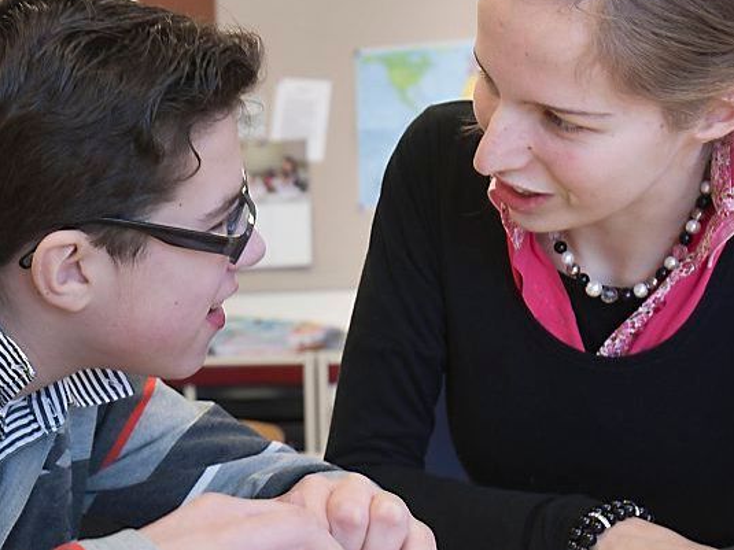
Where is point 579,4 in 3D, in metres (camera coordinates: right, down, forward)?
(0.19, -0.24, 1.25)

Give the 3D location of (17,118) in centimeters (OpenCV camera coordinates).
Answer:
(-27, -12, 105)

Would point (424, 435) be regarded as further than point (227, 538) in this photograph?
Yes

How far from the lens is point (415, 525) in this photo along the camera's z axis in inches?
41.3

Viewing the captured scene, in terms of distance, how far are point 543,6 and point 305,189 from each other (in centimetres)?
334

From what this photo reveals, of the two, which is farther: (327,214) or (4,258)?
(327,214)

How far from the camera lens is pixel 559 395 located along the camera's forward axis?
142 centimetres

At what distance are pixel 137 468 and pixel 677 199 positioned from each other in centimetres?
60

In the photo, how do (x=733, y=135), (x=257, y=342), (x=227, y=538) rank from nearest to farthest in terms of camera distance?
(x=227, y=538), (x=733, y=135), (x=257, y=342)

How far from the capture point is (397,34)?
178 inches

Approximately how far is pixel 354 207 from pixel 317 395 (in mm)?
864

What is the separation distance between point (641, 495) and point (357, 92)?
322 centimetres

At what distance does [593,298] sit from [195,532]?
0.70 metres

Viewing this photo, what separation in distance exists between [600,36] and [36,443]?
1.98ft

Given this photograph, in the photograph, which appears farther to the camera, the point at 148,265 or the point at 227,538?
the point at 148,265

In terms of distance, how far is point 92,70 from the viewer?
1071 millimetres

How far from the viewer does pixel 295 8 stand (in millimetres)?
4579

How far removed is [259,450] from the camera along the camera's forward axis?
4.24 feet

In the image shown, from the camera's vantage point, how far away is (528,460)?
1.46 metres

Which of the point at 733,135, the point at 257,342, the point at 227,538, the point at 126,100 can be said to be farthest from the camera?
the point at 257,342

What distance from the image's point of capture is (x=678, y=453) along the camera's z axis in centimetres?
141

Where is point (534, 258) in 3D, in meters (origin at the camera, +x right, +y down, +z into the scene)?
(0.17, -0.02, 1.45)

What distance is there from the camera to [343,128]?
14.9 ft
